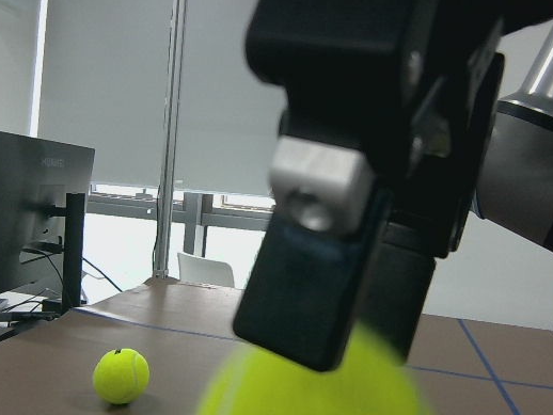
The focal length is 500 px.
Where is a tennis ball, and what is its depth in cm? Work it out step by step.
Pixel: (122, 369)
Edges: (102, 357), (139, 394)
Size in the image = sqrt((139 - 102)**2 + (394 - 357)**2) = 52 px
True size ~ 6.6 cm
Distance from the camera = focal length * true size / size in the image = 500 * 6.6 / 52 = 63.5 cm
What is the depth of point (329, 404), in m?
0.116
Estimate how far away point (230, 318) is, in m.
1.045
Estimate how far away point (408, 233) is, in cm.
18.6
